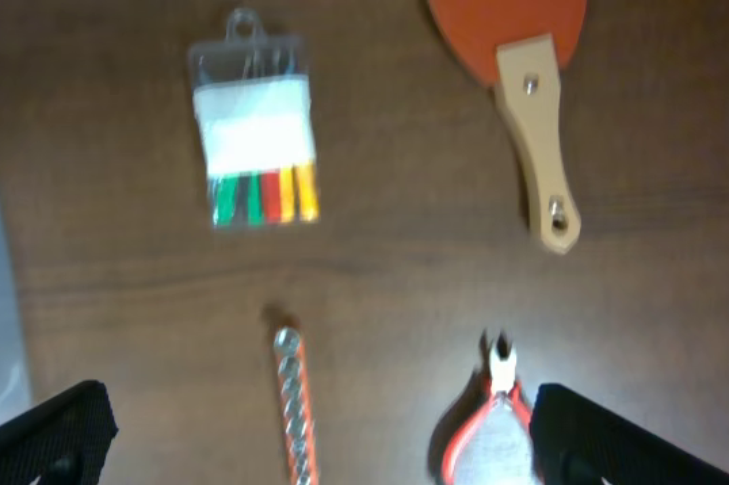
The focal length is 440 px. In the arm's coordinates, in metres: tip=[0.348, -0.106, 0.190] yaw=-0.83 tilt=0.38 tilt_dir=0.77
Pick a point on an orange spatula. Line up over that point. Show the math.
Orange spatula: at (512, 35)
Where the gripper would land: (322, 280)
Gap right in the image ≈ 0.117 m
Gap up in the image ≈ 0.155 m
Image right, in the arm's axes = (cos(yaw), sin(yaw)) = (cos(-0.83), sin(-0.83)) = (0.675, -0.738)
Image up, in the arm's axes = (-sin(yaw), cos(yaw)) = (0.738, 0.675)
Move = gap right × image right + gap up × image up = 0.117 × (0.675, -0.738) + 0.155 × (0.738, 0.675) = (0.193, 0.018) m
Target = tip + move = (0.348, -0.106) + (0.193, 0.018) = (0.541, -0.088) m
Length of the move = √(0.193² + 0.018²) = 0.194 m
Lined up before the move (within 0.02 m)? 0.194 ≥ 0.02, so no
